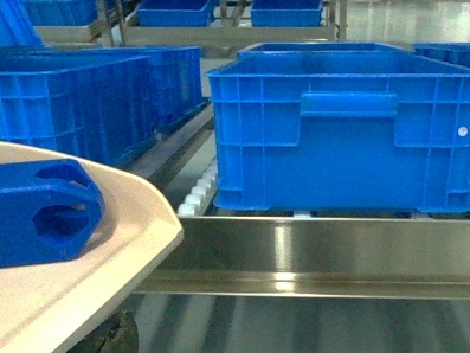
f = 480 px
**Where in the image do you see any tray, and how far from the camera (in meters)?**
column 4, row 307, 0.240 metres

